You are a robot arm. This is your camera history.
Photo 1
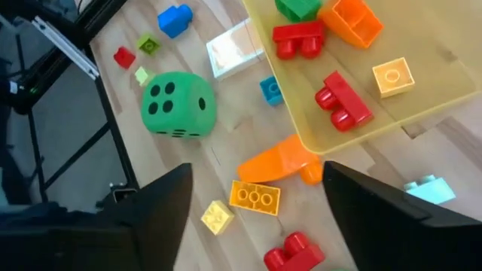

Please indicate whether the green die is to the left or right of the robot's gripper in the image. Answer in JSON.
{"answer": "left"}
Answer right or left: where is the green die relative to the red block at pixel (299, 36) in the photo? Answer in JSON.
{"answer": "left"}
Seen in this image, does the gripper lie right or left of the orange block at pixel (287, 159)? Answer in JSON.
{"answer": "left"}
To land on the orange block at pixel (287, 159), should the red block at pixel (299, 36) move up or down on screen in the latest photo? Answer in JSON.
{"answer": "down"}
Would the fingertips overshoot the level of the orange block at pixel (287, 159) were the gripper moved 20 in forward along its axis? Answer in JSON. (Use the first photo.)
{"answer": true}
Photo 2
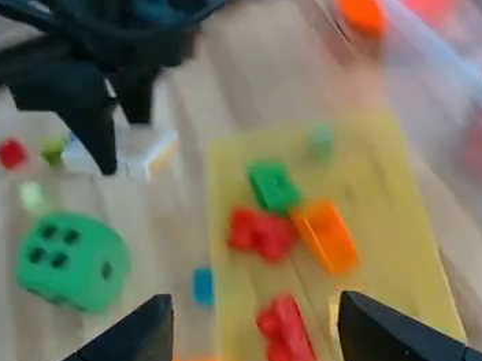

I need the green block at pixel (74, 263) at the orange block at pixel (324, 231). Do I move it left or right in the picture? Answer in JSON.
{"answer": "right"}
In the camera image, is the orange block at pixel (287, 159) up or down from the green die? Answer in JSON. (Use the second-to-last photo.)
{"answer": "down"}
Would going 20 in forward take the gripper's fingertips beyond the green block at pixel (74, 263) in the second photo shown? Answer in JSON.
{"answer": true}
